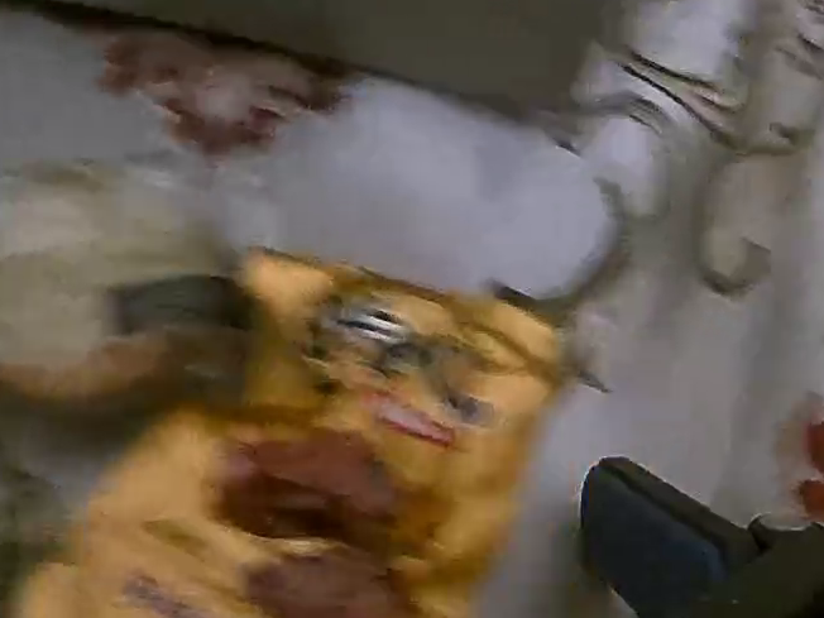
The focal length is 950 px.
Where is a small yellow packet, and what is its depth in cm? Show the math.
Pixel: (282, 559)
Edges: (136, 443), (491, 563)
Size in the image = √((491 − 136)² + (563 − 443)²) = 375 px
Actual size ≈ 5.8 cm
Distance = focal length × actual size / size in the image = 950 × 5.8 / 375 = 14.7 cm
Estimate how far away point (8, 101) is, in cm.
20.0
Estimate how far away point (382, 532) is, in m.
0.14
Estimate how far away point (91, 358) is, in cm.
15.0
